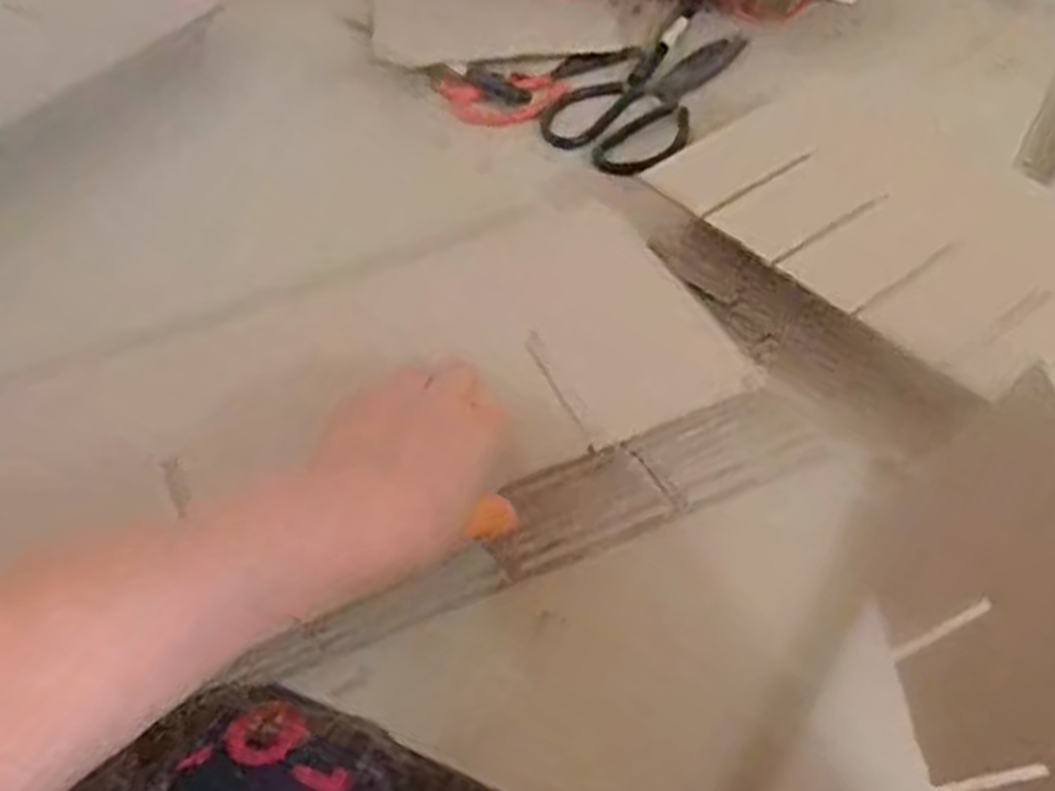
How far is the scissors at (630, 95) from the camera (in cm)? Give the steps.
Edges: (690, 15), (594, 169)
True size across the line of sight: about 13.4 cm
Size in the image = sqrt((690 - 594)^2 + (169 - 15)^2) = 181 px
Focal length: about 1080 px
Depth = focal length * true size / size in the image = 1080 * 13.4 / 181 = 80.0 cm
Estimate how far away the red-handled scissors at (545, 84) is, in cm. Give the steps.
Edges: (431, 80), (627, 62)
True size across the line of sight: about 14.5 cm
Size in the image = sqrt((627 - 431)^2 + (80 - 62)^2) = 197 px
Depth = focal length * true size / size in the image = 1080 * 14.5 / 197 = 79.5 cm
